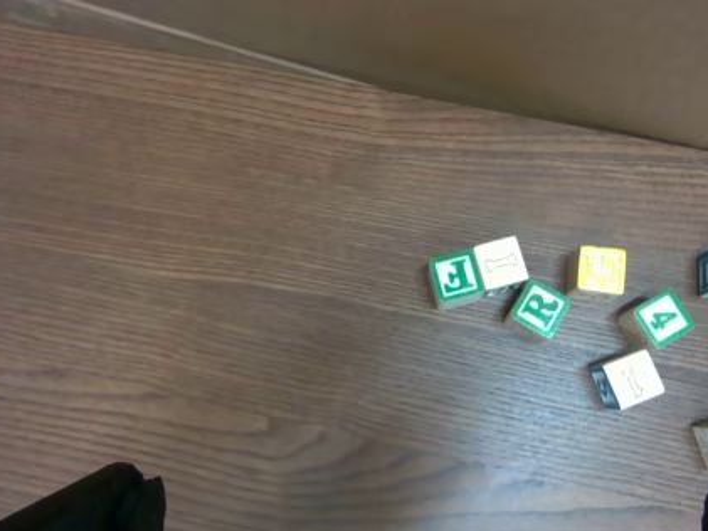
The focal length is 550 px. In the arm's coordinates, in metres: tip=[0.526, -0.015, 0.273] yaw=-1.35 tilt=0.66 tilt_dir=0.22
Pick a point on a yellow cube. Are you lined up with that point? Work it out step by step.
Yellow cube: at (597, 262)
Where the gripper would land if lowered vertically: (407, 439)
Offset right in the picture ≈ 0.122 m
Offset up in the picture ≈ 0.115 m
Picture right, in the arm's axes = (cos(yaw), sin(yaw)) = (cos(-1.35), sin(-1.35)) = (0.219, -0.976)
Picture up, in the arm's axes = (-sin(yaw), cos(yaw)) = (0.976, 0.219)
Move = offset right × picture right + offset up × picture up = 0.122 × (0.219, -0.976) + 0.115 × (0.976, 0.219) = (0.139, -0.094) m
Target = tip + move = (0.526, -0.015) + (0.139, -0.094) = (0.665, -0.109) m
Distance to move = √(0.139² + (-0.094)²) = 0.168 m
Lined up (within 0.02 m)? 0.168 ≥ 0.02, so no
